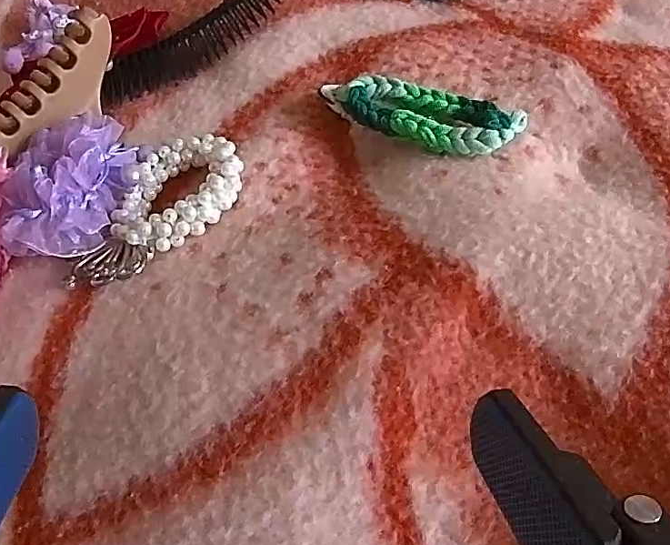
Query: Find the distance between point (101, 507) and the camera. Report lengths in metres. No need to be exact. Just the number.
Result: 0.16
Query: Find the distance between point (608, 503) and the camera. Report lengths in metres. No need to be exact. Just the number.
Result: 0.08
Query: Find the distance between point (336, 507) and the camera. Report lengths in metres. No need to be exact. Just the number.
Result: 0.15
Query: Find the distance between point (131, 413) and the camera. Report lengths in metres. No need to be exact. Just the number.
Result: 0.17
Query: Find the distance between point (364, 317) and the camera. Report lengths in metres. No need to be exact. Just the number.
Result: 0.18
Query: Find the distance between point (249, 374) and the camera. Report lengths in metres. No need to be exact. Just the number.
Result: 0.18
